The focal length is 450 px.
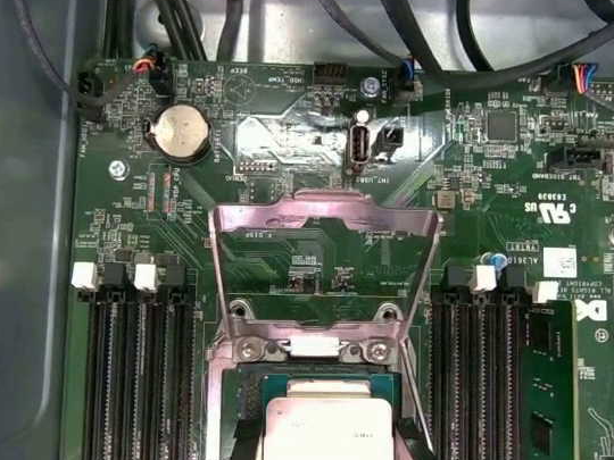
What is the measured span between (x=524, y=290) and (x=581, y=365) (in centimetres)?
4.2

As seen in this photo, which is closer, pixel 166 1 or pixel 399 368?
pixel 399 368

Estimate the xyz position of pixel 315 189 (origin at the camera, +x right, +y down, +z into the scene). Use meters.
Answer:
(0.003, -0.015, 0.171)

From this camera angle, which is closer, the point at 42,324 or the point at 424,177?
the point at 42,324

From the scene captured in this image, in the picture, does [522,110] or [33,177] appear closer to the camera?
[33,177]

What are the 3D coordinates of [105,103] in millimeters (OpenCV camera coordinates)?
(-70, -44, 157)

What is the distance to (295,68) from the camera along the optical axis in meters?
0.18

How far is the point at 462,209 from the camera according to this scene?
0.570ft

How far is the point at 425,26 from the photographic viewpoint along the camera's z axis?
197 mm

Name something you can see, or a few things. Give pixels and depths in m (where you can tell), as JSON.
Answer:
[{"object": "cpu cover", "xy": [325, 207]}, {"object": "green board", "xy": [474, 190], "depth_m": 0.175}]

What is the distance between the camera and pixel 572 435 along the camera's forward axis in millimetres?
133

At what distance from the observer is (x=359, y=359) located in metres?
0.16

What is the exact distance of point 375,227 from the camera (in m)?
0.17

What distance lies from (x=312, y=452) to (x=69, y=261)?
110mm

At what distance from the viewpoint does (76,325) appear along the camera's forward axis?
160mm

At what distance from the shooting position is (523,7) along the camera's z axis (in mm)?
199

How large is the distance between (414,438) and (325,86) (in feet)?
0.42
